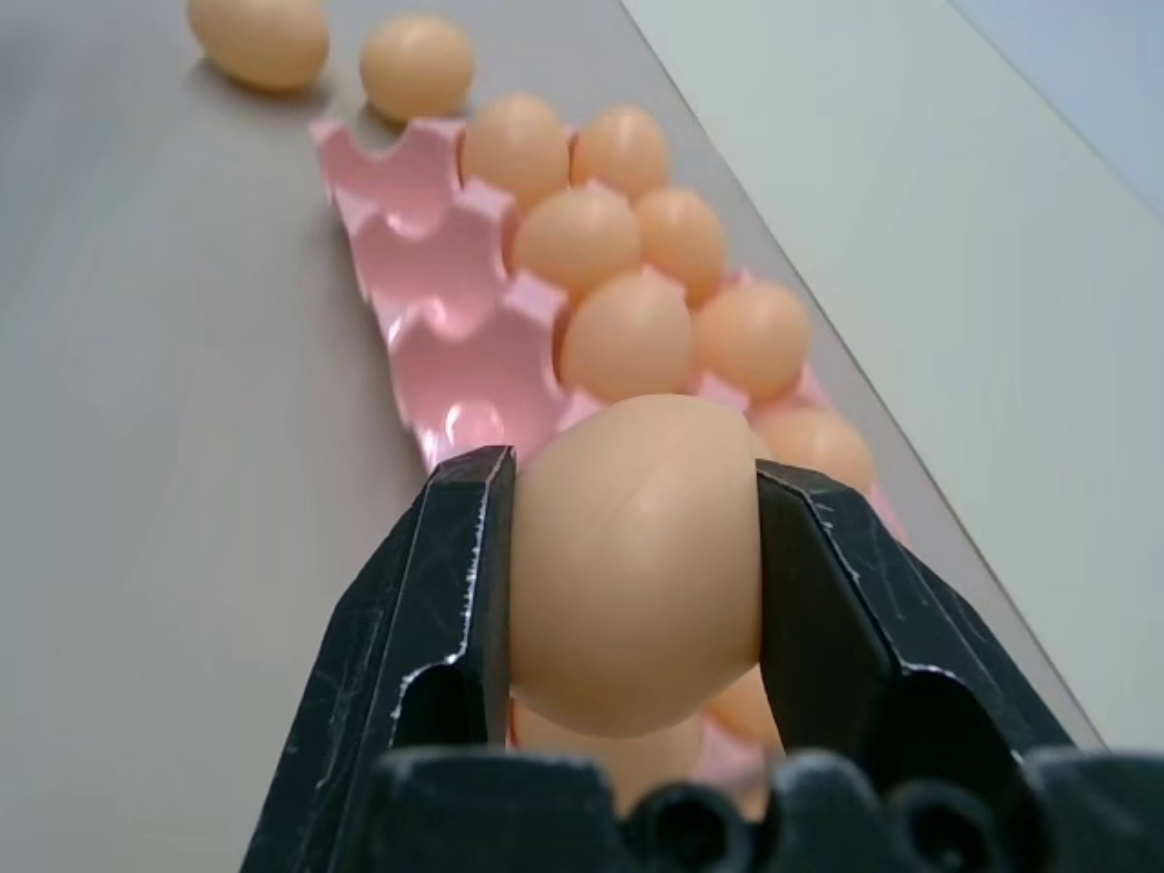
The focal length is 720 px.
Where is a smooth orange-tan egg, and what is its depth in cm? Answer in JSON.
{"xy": [628, 344], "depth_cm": 20.9}
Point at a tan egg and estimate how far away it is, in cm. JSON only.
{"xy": [419, 64], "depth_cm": 27.3}
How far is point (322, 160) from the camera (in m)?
0.24
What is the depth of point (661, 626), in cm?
8.1
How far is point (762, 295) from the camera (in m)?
0.24
